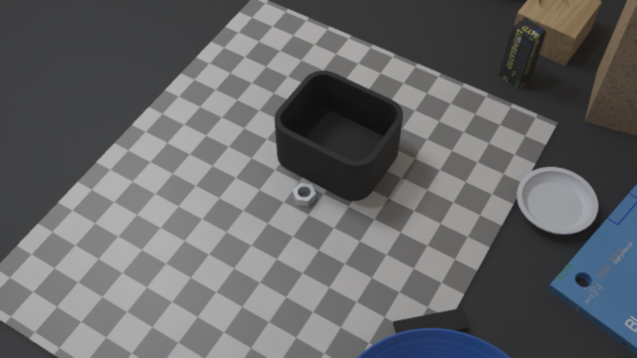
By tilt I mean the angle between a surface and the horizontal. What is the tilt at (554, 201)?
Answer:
0 deg
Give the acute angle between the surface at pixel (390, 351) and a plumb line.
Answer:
40 deg
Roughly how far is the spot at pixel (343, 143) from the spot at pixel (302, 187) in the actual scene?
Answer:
3 inches
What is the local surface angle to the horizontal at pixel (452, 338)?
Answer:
50 deg
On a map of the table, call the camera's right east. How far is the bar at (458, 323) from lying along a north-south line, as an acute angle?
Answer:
78 deg
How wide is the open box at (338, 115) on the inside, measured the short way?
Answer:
3 inches
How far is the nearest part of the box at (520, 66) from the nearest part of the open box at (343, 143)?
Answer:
6 inches
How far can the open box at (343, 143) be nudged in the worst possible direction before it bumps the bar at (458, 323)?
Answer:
5 inches
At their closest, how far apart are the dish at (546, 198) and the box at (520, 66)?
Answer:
4 inches
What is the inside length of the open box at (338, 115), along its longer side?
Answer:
4 inches
